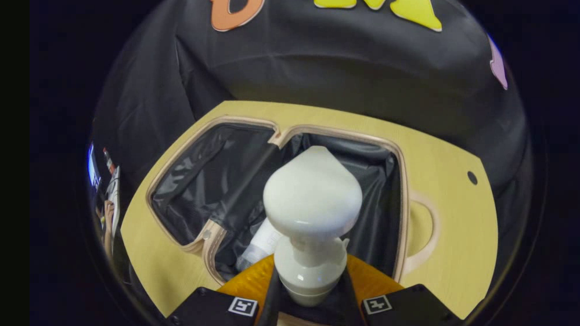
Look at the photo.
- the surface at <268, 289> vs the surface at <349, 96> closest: the surface at <268, 289>
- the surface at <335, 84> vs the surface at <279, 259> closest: the surface at <279, 259>
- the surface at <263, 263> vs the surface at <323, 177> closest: the surface at <323, 177>
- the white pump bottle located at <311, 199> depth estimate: 0.068 m
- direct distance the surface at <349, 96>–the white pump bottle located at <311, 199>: 0.571 m
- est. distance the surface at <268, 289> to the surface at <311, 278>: 0.026 m
